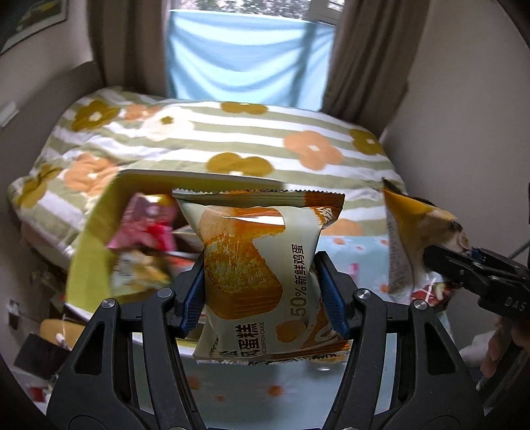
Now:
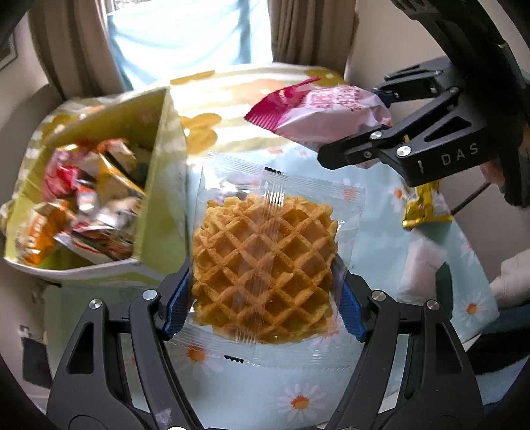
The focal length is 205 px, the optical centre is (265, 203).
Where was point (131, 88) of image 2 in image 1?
[175, 96]
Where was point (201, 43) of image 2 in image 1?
[256, 71]
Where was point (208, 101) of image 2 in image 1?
[260, 144]
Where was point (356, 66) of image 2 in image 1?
[393, 132]
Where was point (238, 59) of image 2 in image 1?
[287, 98]
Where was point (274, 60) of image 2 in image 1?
[322, 110]
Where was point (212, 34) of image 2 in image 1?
[269, 66]
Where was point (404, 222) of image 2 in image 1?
hidden
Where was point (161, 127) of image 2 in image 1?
hidden
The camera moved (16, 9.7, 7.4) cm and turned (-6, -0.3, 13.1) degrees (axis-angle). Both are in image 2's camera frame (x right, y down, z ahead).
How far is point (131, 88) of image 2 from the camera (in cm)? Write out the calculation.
Same point in image 1: (175, 96)
Lens distortion: too large to triangulate
Depth by eye ≈ 112.0 cm
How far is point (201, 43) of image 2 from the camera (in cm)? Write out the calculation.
Same point in image 1: (256, 71)
Lens distortion: too large to triangulate
Depth by eye ≈ 101.3 cm
